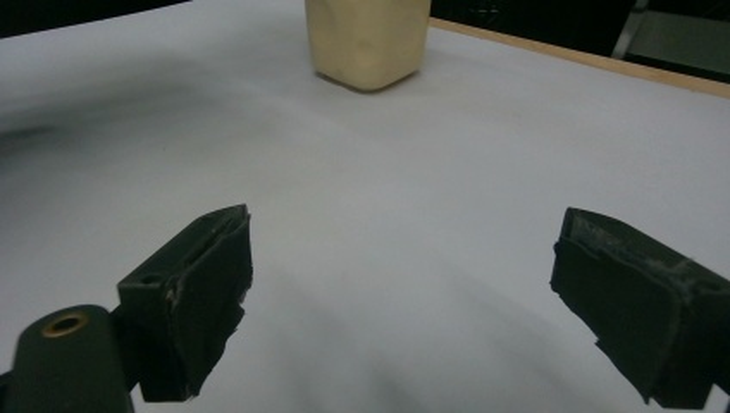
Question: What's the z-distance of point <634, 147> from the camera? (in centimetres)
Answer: 25.3

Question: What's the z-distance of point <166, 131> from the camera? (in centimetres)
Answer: 27.1

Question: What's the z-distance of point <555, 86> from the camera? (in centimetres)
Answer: 32.4

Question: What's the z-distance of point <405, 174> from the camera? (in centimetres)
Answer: 23.1

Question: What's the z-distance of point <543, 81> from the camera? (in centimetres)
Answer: 33.2

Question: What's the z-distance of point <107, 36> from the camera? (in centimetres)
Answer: 42.6

